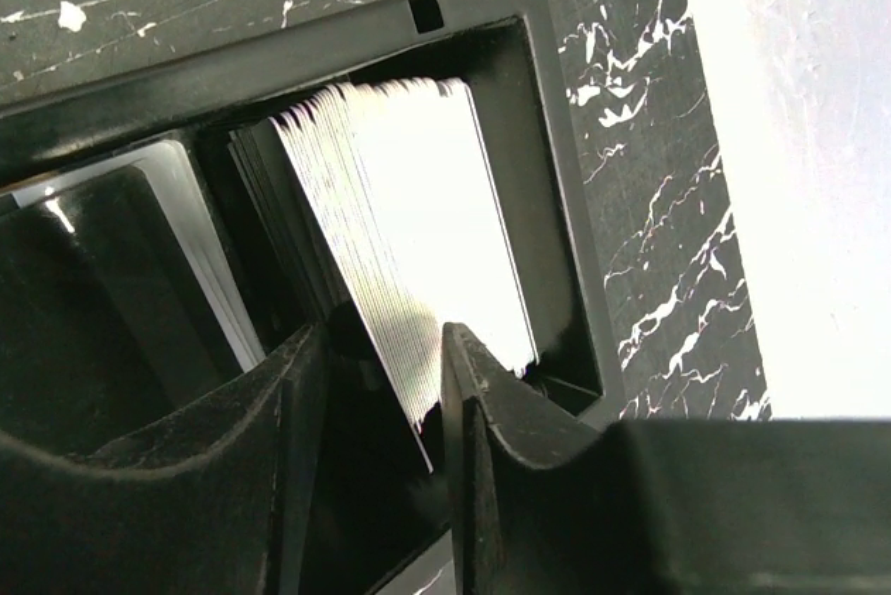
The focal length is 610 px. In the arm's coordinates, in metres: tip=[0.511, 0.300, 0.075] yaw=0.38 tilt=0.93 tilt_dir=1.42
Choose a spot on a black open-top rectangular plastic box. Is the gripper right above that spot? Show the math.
Black open-top rectangular plastic box: pixel (521, 60)
Where the gripper would land: (355, 325)
Offset right in the picture ≈ 0.053 m
Offset up in the picture ≈ 0.073 m
Picture right, in the arm's axes = (cos(yaw), sin(yaw)) = (cos(0.38), sin(0.38)) = (0.929, 0.371)
Picture up, in the arm's axes = (-sin(yaw), cos(yaw)) = (-0.371, 0.929)
Move = offset right * picture right + offset up * picture up = 0.053 * (0.929, 0.371) + 0.073 * (-0.371, 0.929) = (0.022, 0.087) m
Target = tip + move = (0.511, 0.300) + (0.022, 0.087) = (0.533, 0.387) m
Length of the move = sqrt(0.022^2 + 0.087^2) = 0.090 m
Lined up (within 0.02 m)? 0.090 >= 0.02, so no
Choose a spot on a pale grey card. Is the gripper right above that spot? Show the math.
Pale grey card: pixel (204, 249)
Where the gripper would land: (355, 325)
Offset right in the picture ≈ -0.030 m
Offset up in the picture ≈ 0.019 m
Picture right, in the arm's axes = (cos(yaw), sin(yaw)) = (cos(0.38), sin(0.38)) = (0.929, 0.371)
Picture up, in the arm's axes = (-sin(yaw), cos(yaw)) = (-0.371, 0.929)
Move = offset right * picture right + offset up * picture up = -0.030 * (0.929, 0.371) + 0.019 * (-0.371, 0.929) = (-0.035, 0.007) m
Target = tip + move = (0.511, 0.300) + (-0.035, 0.007) = (0.476, 0.307) m
Length of the move = sqrt((-0.035)^2 + 0.007^2) = 0.036 m
Lined up (within 0.02 m)? 0.036 >= 0.02, so no
